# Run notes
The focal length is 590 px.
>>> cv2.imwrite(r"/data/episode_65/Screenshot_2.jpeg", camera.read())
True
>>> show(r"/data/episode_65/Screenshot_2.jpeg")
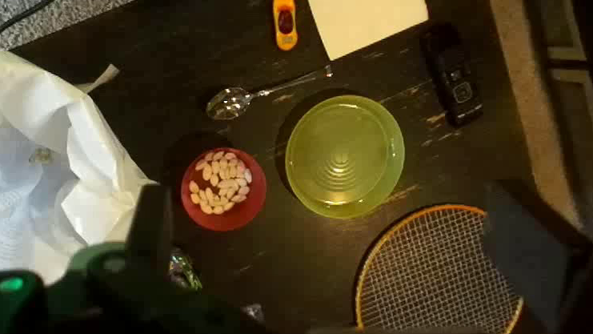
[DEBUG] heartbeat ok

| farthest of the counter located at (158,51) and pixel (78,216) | The counter located at (158,51). |
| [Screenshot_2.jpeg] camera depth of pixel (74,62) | 76.0cm. |
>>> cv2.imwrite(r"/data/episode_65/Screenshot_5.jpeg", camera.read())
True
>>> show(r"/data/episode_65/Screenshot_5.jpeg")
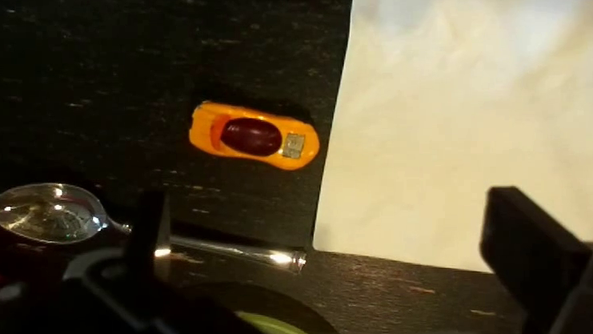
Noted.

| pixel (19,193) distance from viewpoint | 33.2cm. |
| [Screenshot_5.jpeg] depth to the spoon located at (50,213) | 34.3cm. |
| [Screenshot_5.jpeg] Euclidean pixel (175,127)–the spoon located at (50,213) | 9.3cm. |
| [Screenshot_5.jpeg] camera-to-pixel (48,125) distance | 34.0cm. |
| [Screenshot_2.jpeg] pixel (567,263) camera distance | 13.5cm. |
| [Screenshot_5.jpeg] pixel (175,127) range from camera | 34.2cm. |
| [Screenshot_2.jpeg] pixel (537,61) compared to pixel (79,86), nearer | Pixel (79,86). |
